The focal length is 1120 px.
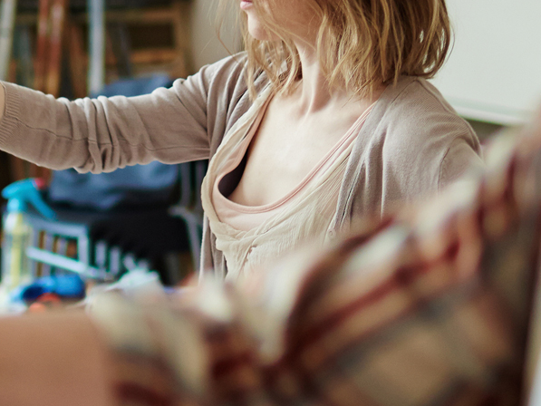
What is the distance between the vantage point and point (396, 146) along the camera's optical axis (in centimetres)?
133

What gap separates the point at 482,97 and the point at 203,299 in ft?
8.61

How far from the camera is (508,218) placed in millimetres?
633

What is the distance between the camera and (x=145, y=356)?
1.99 ft

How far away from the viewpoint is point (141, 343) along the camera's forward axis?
0.61 meters

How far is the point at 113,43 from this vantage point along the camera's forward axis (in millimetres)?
3760

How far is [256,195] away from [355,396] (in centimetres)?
86

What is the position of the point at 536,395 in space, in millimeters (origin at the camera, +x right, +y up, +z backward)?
(129, -95, -581)

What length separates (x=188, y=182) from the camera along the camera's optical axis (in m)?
3.04

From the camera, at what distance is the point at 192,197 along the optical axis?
306 centimetres

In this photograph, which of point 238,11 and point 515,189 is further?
point 238,11

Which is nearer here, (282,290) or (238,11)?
(282,290)

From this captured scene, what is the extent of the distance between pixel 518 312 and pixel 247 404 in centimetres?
15

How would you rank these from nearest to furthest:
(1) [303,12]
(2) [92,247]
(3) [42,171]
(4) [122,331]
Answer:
(4) [122,331]
(1) [303,12]
(2) [92,247]
(3) [42,171]

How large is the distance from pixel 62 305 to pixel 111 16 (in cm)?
162

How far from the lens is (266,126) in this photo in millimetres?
1546

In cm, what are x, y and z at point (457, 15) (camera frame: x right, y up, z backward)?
(50, 51, -319)

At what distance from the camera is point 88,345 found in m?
0.59

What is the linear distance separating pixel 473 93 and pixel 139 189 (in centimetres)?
97

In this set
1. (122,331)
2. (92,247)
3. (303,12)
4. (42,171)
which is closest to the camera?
(122,331)

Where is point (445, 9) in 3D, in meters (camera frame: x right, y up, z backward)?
(0.23, 0.26, -1.54)

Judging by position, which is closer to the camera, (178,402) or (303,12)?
(178,402)

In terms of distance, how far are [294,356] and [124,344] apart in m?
0.10
